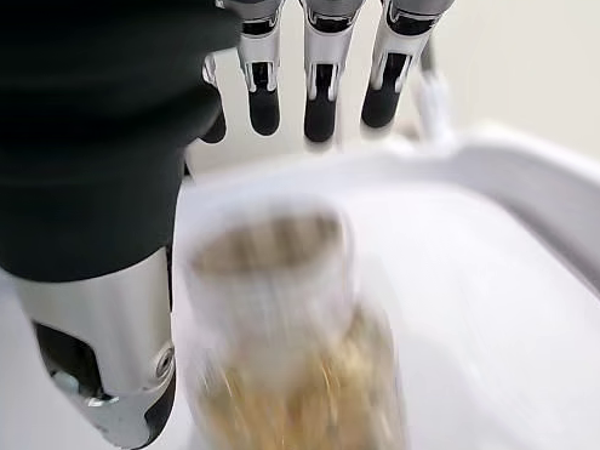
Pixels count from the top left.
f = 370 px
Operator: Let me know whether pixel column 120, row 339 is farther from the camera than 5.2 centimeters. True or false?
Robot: true
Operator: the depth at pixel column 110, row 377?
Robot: In camera coordinates, pixel column 110, row 377 has a depth of 7.0 centimeters.
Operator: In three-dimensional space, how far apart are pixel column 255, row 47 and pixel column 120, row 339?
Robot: distance from pixel column 255, row 47 to pixel column 120, row 339 is roughly 10.0 centimeters
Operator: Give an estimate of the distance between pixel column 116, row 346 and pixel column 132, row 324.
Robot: From pixel column 116, row 346 to pixel column 132, row 324 it is 0.5 centimeters.
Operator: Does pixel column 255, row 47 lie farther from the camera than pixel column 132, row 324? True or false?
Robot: true
